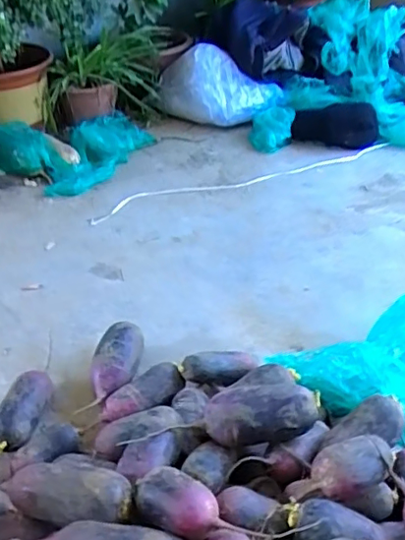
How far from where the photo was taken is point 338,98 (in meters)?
1.711

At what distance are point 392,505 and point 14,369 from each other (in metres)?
0.644

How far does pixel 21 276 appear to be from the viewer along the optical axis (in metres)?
1.175

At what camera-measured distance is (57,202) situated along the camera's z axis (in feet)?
4.736

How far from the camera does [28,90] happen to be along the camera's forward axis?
1.625m

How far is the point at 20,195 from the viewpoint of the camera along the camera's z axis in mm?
1458

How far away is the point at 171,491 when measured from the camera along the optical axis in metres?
0.600

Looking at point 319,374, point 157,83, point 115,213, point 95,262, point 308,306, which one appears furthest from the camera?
point 157,83

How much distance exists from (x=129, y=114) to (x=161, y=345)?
1119 millimetres

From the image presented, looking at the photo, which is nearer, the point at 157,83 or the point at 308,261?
the point at 308,261

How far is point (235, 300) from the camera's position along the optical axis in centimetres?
111.3

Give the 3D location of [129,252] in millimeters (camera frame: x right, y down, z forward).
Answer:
(-164, -40, 1251)

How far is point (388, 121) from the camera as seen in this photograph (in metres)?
1.650

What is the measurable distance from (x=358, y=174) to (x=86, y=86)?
2.839 ft

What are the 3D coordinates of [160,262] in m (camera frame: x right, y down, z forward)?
(-0.091, -0.017, 1.214)

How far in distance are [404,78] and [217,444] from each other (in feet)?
4.566

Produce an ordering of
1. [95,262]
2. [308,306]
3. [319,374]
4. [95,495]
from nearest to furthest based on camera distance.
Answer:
[95,495]
[319,374]
[308,306]
[95,262]

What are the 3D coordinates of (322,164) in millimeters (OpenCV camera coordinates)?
(338, -295, 1541)

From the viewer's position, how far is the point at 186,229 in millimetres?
1332

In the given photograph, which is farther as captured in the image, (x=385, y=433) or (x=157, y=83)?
(x=157, y=83)

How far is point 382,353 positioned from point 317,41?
1302 millimetres

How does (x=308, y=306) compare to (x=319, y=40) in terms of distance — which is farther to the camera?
(x=319, y=40)

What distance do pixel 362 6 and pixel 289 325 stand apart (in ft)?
4.195
